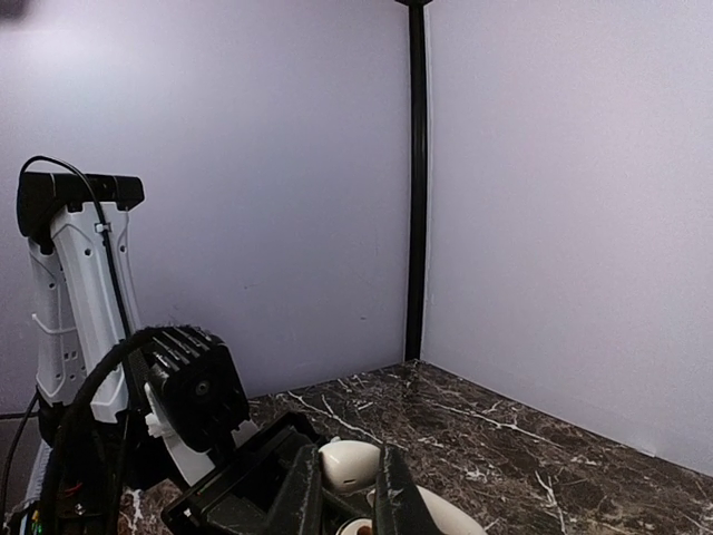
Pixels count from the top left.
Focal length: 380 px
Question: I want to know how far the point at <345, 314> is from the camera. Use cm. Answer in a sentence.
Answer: Seen from the camera, the point at <345, 314> lies at a depth of 86.9 cm.

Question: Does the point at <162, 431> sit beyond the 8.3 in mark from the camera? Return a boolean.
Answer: false

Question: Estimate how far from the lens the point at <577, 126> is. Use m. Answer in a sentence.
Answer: From the lens, the point at <577, 126> is about 0.564 m away.

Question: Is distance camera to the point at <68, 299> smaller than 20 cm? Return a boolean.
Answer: false

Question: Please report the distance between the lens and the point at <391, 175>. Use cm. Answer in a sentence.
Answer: The z-distance from the camera to the point at <391, 175> is 89.2 cm.

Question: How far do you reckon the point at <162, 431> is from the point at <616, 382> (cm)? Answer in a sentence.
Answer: A straight line from the point at <162, 431> to the point at <616, 382> would be 67.8 cm long.

